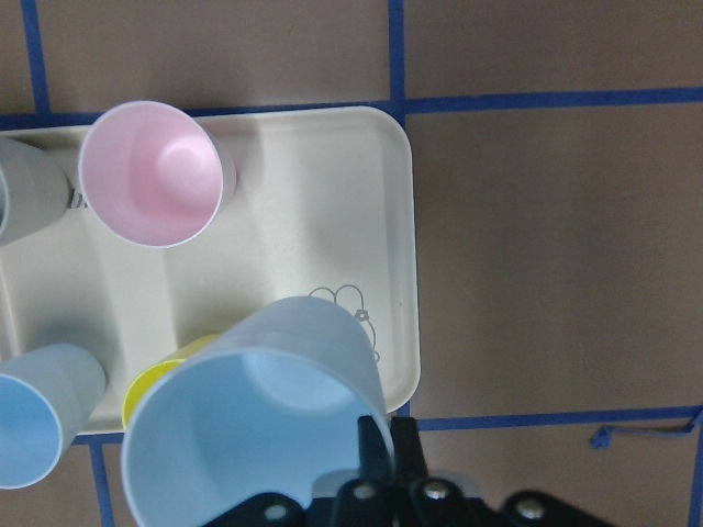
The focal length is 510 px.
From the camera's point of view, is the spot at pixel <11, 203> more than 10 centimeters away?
yes
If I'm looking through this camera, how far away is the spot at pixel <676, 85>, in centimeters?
35.0 centimeters
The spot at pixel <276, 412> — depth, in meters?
0.211 meters
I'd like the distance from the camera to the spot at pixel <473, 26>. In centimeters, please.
34.0 centimeters
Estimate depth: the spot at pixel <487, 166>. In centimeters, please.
35.9 centimeters
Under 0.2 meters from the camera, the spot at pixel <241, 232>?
no
